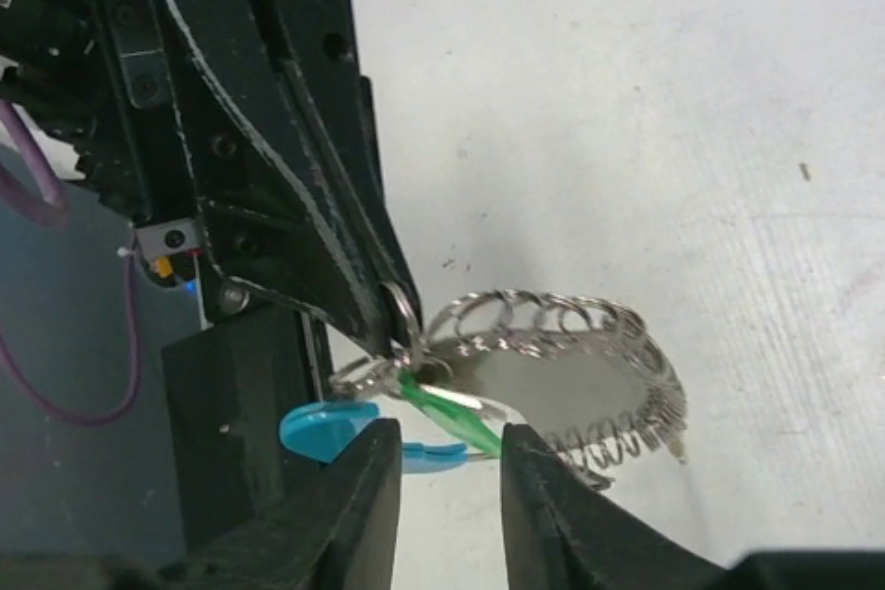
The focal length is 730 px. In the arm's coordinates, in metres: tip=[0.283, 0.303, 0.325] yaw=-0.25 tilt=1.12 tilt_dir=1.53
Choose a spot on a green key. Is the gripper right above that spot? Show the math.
Green key: pixel (447, 413)
Going straight down, the gripper lands at: (658, 478)
Gap right in the image ≈ -0.011 m
Gap up in the image ≈ 0.007 m
Image right, in the arm's axes = (cos(yaw), sin(yaw)) = (cos(-0.25), sin(-0.25)) = (0.969, -0.247)
Image up, in the arm's axes = (-sin(yaw), cos(yaw)) = (0.247, 0.969)
Move = gap right × image right + gap up × image up = -0.011 × (0.969, -0.247) + 0.007 × (0.247, 0.969) = (-0.009, 0.009) m
New position = tip + move = (0.283, 0.303) + (-0.009, 0.009) = (0.274, 0.312) m
Length of the move = √((-0.009)² + 0.009²) = 0.013 m
Lined up (within 0.02 m)? 0.013 < 0.02, so yes
